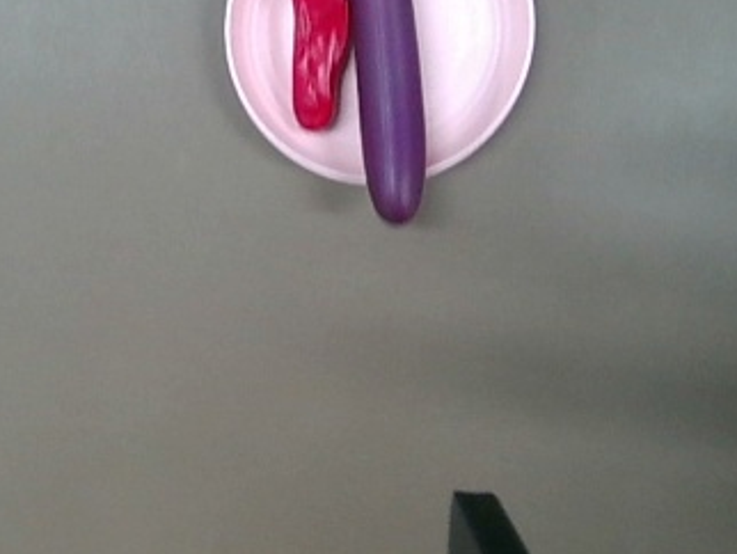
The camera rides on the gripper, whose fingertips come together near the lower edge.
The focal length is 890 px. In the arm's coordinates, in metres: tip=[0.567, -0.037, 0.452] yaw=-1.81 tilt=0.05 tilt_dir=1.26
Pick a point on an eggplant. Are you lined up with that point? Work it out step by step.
Eggplant: at (383, 14)
Where the gripper would land: (264, 240)
Gap right in the image ≈ 0.077 m
Gap up in the image ≈ 0.145 m
Image right, in the arm's axes = (cos(yaw), sin(yaw)) = (cos(-1.81), sin(-1.81)) = (-0.237, -0.972)
Image up, in the arm's axes = (-sin(yaw), cos(yaw)) = (0.972, -0.237)
Move = gap right × image right + gap up × image up = 0.077 × (-0.237, -0.972) + 0.145 × (0.972, -0.237) = (0.123, -0.109) m
New position = tip + move = (0.567, -0.037) + (0.123, -0.109) = (0.690, -0.146) m
Distance to move = √(0.123² + (-0.109)²) = 0.164 m
Lined up (within 0.02 m)? 0.164 ≥ 0.02, so no
